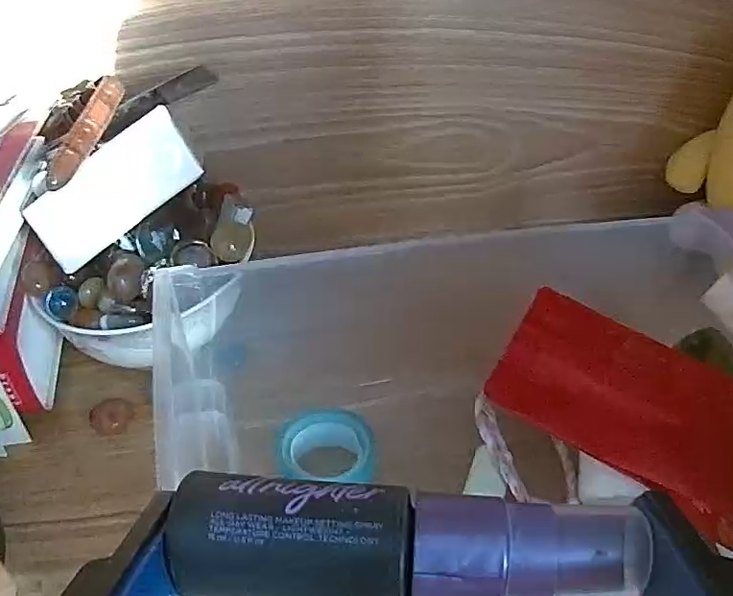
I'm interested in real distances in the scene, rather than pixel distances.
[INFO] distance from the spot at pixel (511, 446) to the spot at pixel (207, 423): 12 cm.
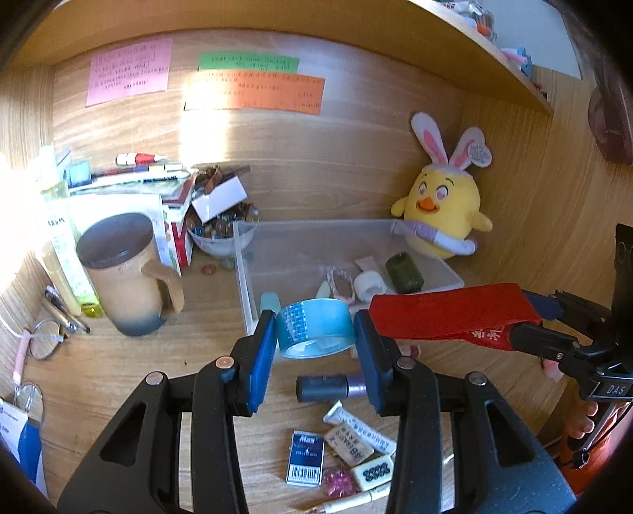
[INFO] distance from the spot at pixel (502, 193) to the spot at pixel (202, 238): 51 cm.
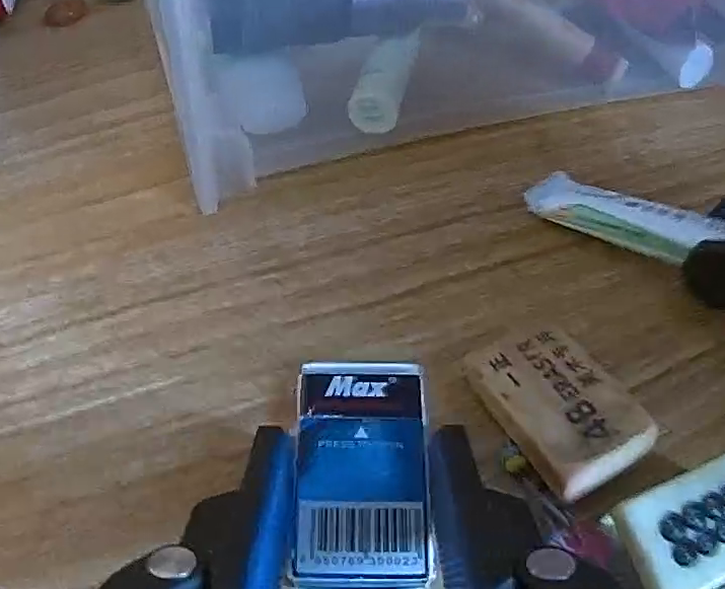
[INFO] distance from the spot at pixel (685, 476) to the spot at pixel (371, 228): 10 cm.
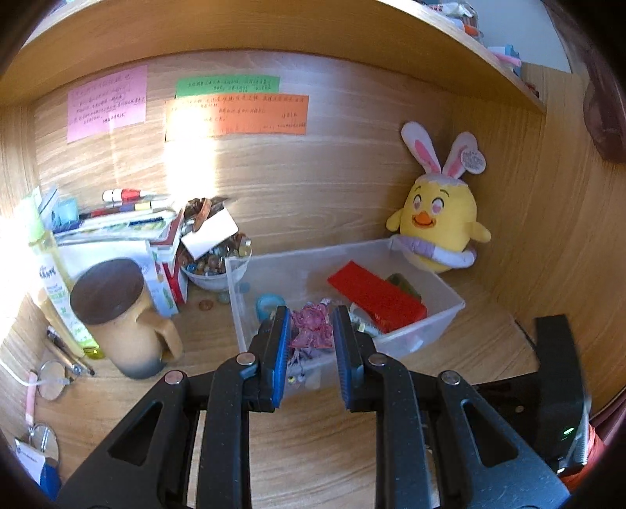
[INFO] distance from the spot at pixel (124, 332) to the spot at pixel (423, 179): 48 cm.
